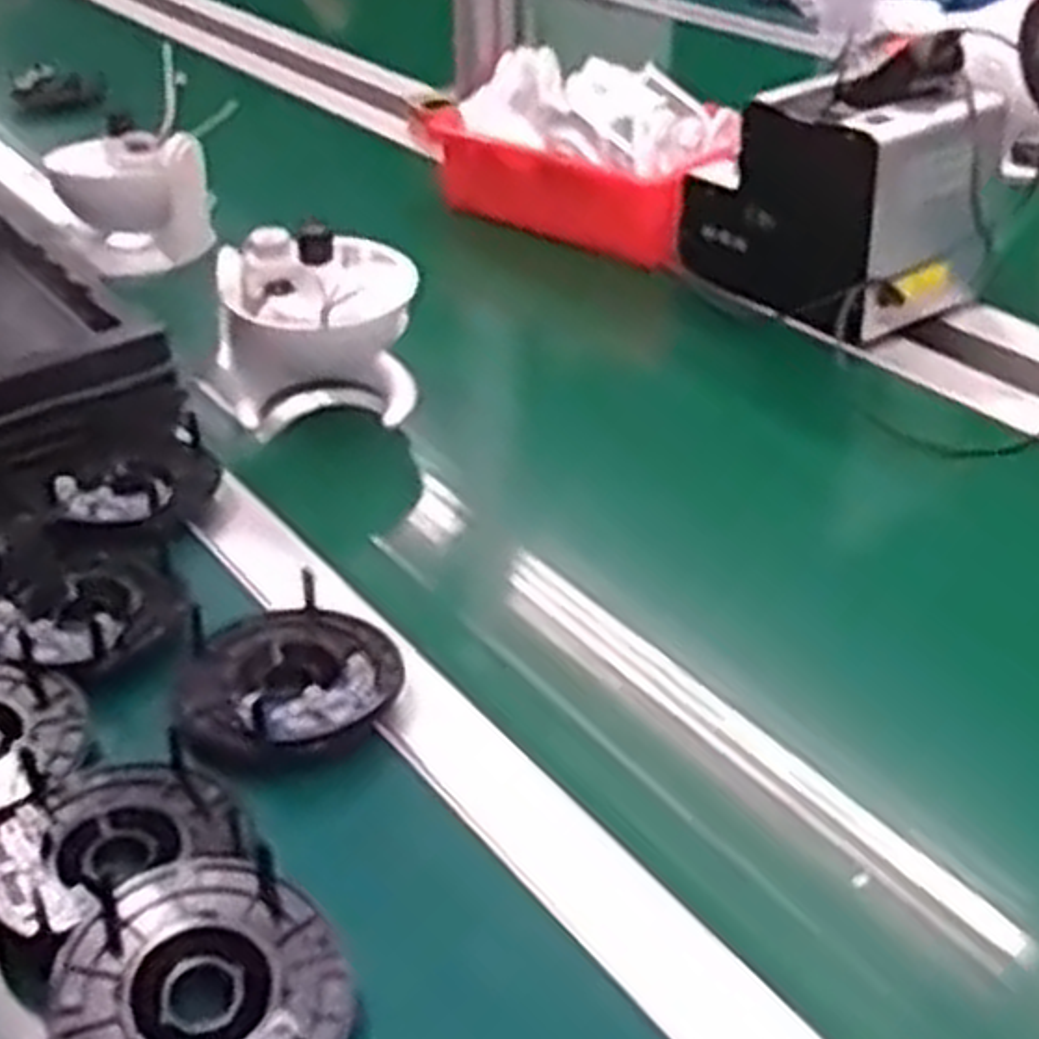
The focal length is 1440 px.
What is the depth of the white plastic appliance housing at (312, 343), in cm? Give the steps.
Endpoints: (201, 386), (415, 386)
True span ≈ 13.8 cm
Span in pixels = 415 - 201 = 214 px
Distance from the camera = focal length · true span / span in pixels = 1440 · 13.8 / 214 = 92.9 cm
